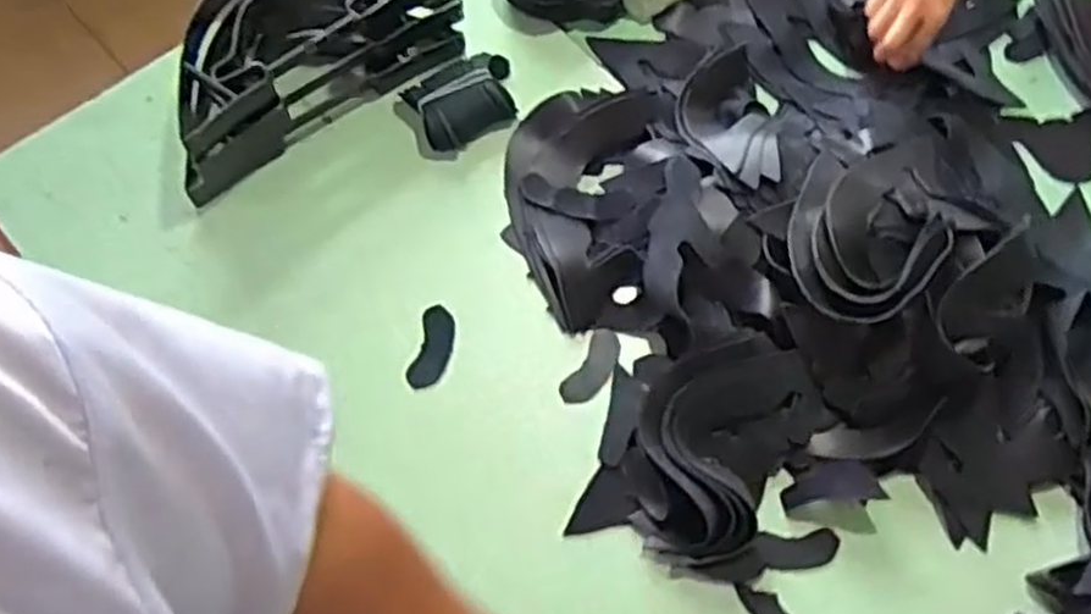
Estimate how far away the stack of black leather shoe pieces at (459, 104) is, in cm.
87.6
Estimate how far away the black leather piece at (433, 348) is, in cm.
79.3
